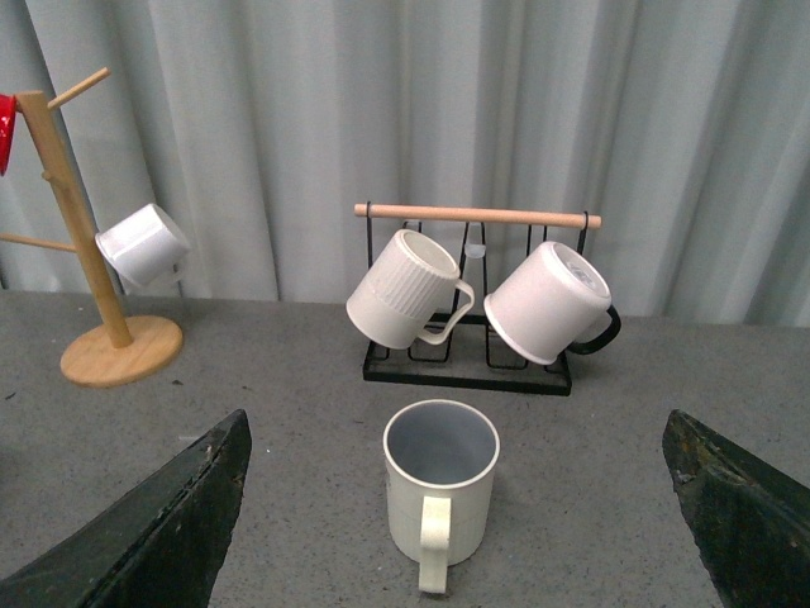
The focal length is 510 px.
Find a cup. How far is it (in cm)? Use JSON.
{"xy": [442, 487], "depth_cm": 31.9}
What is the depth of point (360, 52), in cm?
53.3
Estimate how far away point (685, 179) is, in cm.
58.3
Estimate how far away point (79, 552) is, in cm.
6.3
